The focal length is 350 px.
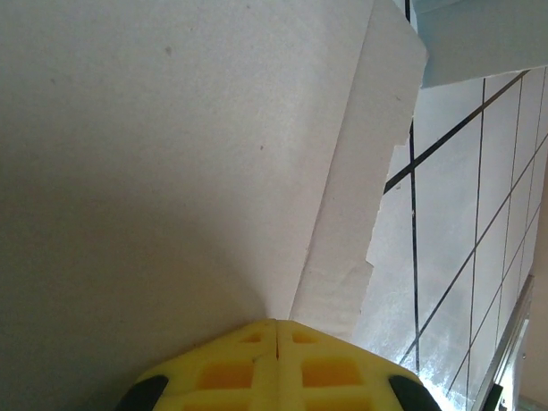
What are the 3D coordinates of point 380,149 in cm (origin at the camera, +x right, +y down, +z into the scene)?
(3.9, -2.0, 12.9)

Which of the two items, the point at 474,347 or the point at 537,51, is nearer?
the point at 537,51

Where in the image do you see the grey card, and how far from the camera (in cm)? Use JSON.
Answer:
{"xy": [163, 154], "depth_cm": 6.7}

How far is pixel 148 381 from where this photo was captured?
0.062m

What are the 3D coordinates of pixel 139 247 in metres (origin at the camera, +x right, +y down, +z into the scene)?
(-0.026, 0.008, 0.066)

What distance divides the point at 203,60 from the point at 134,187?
29 mm

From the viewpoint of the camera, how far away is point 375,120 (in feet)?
0.404

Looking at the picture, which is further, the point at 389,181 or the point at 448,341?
the point at 448,341

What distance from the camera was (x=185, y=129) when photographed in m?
0.070

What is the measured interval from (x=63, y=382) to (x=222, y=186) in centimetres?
4.7

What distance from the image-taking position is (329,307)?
12.1 centimetres

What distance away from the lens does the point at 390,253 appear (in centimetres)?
15.0

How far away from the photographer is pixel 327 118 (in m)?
0.103

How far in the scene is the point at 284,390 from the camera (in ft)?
0.193

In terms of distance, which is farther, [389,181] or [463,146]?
[463,146]

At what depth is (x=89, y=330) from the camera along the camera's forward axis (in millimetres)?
62

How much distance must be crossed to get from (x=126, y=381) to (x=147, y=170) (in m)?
0.042

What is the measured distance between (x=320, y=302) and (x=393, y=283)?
57 mm
